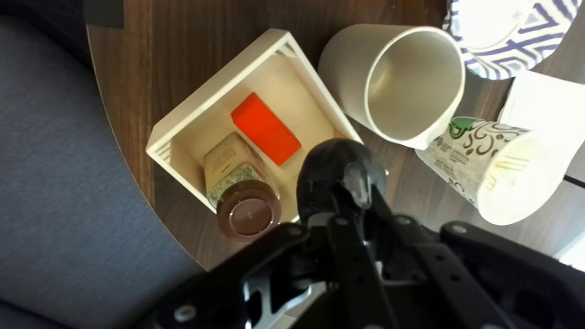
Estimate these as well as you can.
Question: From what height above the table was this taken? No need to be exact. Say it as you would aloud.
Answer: Thirty centimetres.

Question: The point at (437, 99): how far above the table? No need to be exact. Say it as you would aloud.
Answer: Eight centimetres.

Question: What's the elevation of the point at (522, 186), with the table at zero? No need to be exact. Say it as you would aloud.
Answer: Eleven centimetres.

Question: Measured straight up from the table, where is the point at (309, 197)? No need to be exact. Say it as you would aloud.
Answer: Seventeen centimetres.

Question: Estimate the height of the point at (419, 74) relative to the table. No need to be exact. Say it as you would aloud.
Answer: Six centimetres.

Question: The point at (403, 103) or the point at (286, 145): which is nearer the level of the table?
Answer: The point at (286, 145).

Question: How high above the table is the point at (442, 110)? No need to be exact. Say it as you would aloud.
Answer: Nine centimetres.

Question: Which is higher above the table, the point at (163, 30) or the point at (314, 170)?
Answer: The point at (314, 170).

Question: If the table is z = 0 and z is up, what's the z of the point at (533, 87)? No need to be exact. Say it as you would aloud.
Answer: Zero centimetres.

